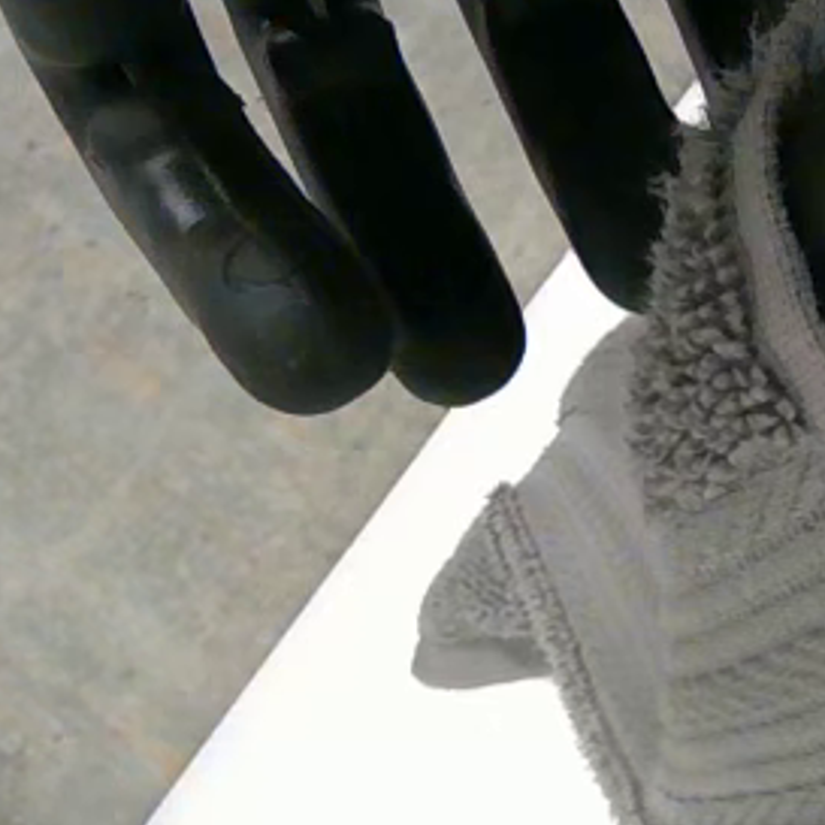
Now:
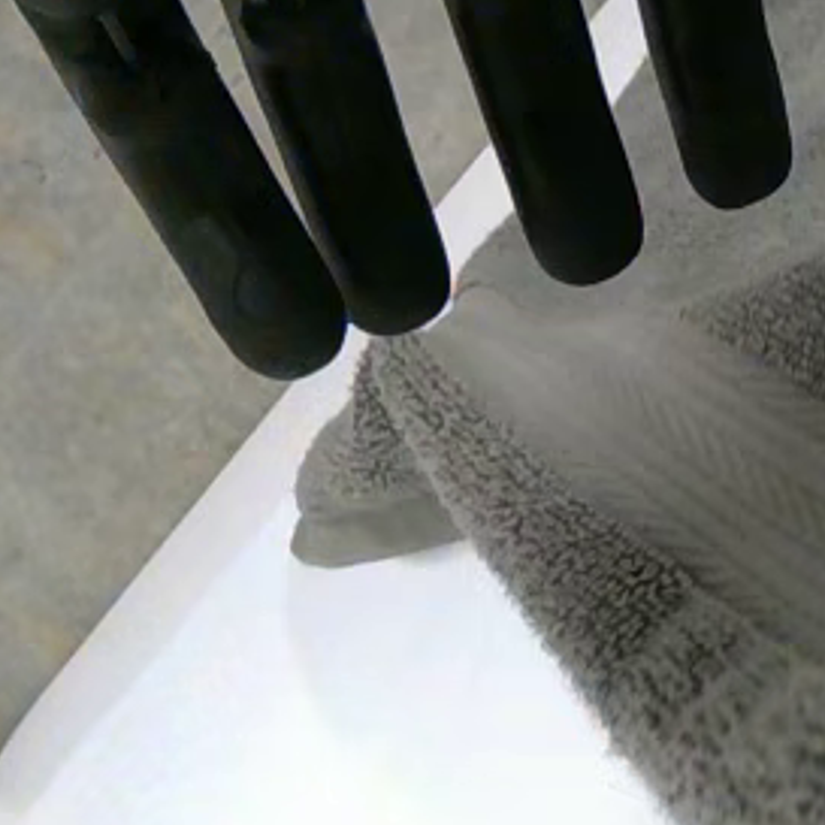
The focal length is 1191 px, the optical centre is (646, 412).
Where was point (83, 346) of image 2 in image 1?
[189, 467]
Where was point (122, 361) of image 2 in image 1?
[226, 479]
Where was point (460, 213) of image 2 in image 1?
[547, 320]
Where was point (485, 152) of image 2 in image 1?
[566, 258]
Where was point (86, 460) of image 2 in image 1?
[194, 578]
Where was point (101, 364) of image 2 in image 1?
[206, 483]
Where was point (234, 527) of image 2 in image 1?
[343, 642]
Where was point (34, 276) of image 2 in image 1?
[142, 403]
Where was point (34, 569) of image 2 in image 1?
[147, 686]
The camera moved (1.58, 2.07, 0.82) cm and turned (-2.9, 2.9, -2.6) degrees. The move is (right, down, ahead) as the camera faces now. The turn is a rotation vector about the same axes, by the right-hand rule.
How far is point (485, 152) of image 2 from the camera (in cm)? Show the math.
Same point in image 1: (566, 258)
Lens distortion: small
Without the rotation = (566, 258) rotated by (2.9, -2.9, 2.6) degrees = (513, 191)
Shift in y = 191 − 152 = 39 px
Pixels from centre = 191 − 412 = -221 px
Depth = (focal length × move down − pixels from centre × move ahead) / shift = (1191 × 2.07 − (-221) × 0.82) / 39 = (2465.37 − (-181.22)) / 39 = 2646.59 / 39 = 67.9 cm
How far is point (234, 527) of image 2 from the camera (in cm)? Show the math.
Same point in image 1: (343, 642)
Lens distortion: small
Without the rotation = (343, 642) rotated by (2.9, -2.9, 2.6) degrees = (272, 568)
Shift in y = 568 − 527 = 41 px
Pixels from centre = 568 − 412 = 156 px
Depth = (focal length × move down − pixels from centre × move ahead) / shift = (1191 × 2.07 − 156 × 0.82) / 41 = (2465.37 − 127.92) / 41 = 2337.45 / 41 = 57.0 cm
